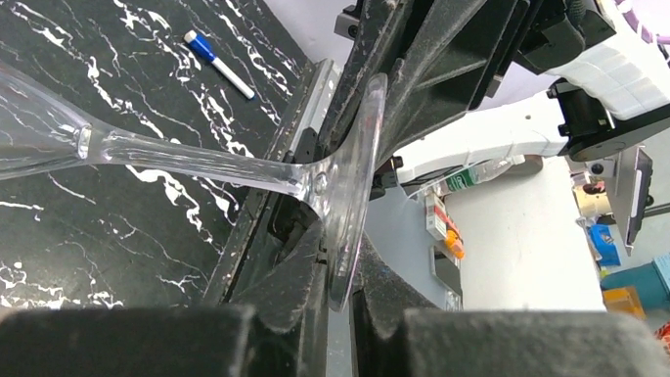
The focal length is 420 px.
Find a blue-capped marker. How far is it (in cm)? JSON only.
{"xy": [195, 41], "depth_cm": 48.4}
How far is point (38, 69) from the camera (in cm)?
33.8
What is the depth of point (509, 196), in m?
2.827
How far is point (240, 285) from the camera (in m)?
0.447
